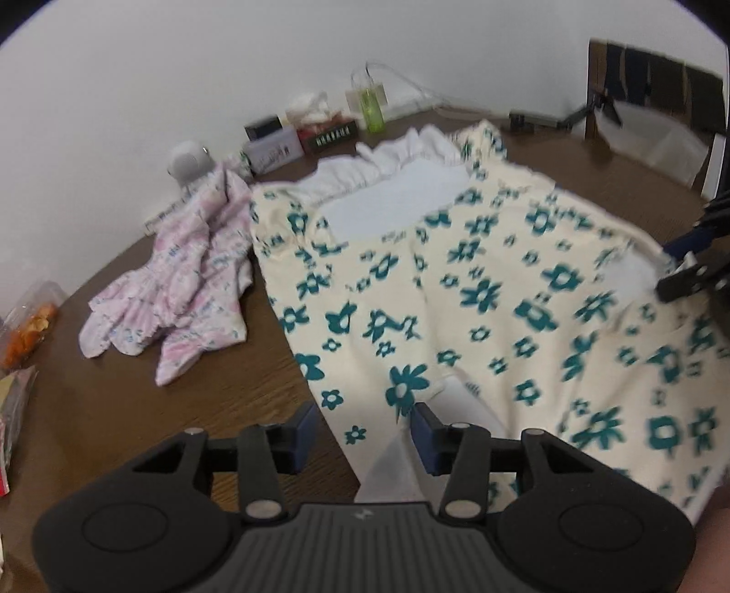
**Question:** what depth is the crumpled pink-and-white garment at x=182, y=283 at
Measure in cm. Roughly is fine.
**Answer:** 31 centimeters

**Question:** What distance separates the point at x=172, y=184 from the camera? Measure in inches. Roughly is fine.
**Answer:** 23 inches

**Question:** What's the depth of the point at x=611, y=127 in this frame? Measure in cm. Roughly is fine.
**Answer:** 53 centimeters

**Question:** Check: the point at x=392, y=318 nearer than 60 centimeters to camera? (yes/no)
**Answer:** Yes

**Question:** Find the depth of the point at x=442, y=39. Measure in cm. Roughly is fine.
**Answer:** 58 centimeters

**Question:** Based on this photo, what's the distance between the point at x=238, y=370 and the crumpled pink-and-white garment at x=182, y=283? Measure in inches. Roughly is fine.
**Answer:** 5 inches

